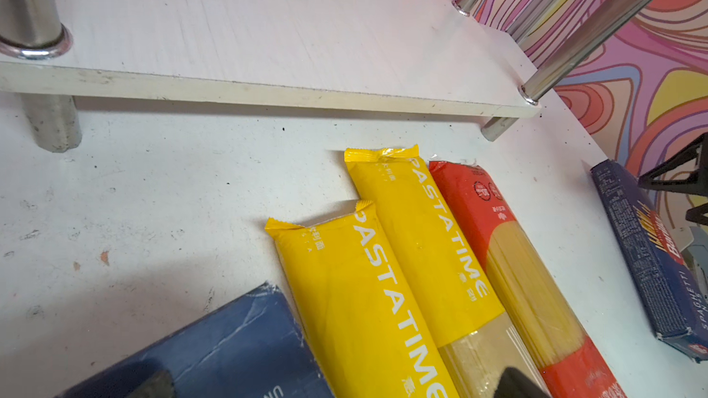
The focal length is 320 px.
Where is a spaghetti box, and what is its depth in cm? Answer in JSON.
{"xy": [682, 319], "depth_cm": 36.1}
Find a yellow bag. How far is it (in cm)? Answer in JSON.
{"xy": [370, 341], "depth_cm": 18.8}
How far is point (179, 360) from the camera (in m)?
0.10
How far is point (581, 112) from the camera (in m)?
0.71
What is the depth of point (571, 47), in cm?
35.1
